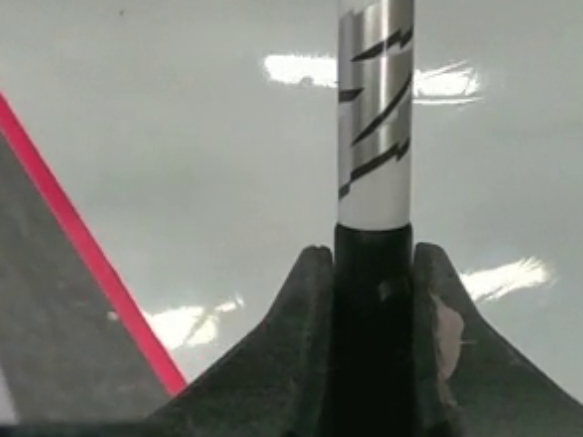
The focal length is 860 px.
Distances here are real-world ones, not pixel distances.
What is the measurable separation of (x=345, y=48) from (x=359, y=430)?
0.049 meters

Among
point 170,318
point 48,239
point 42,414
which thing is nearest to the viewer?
point 170,318

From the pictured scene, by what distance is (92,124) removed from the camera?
0.903 ft

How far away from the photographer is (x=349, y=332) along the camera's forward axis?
4.50 inches

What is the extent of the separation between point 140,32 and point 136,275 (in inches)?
3.01

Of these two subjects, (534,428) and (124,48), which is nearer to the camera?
(534,428)

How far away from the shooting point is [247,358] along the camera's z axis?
9.8 centimetres

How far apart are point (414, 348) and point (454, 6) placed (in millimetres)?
194

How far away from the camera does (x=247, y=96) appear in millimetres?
276

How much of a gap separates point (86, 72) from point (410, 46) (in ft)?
0.610

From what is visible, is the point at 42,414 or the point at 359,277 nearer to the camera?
the point at 359,277

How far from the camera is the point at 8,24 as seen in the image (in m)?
0.277

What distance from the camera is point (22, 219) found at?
63.6cm

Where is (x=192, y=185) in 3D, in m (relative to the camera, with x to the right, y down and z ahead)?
(-0.030, -0.011, 0.274)

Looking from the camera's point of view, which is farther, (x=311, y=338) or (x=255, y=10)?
(x=255, y=10)

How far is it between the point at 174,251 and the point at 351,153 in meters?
0.168

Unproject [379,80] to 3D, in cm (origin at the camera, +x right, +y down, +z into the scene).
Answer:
(1.1, -1.8, 10.9)

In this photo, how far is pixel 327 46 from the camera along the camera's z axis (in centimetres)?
27.7

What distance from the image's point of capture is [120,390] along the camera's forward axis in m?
0.637

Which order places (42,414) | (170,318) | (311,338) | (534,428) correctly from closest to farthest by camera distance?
(534,428) < (311,338) < (170,318) < (42,414)

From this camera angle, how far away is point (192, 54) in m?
0.277

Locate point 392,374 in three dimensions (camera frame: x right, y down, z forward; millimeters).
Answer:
(13, 20, 113)

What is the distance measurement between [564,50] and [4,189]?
469 millimetres
